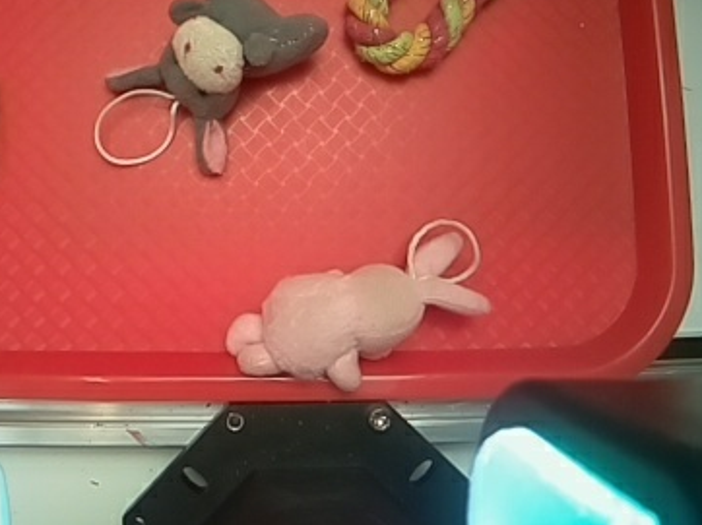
Query: Give the 3D distance separating the point at (117, 279) and the point at (293, 33).
Result: ~13.0 cm
Query: Tell me which of the point at (609, 30) and the point at (324, 31) is more distant from the lens.
Result: The point at (609, 30)
Query: Depth to the point at (309, 241), please.
Result: ~28.4 cm
Query: Distance of the point at (569, 70) from the lens?
Result: ~30.6 cm
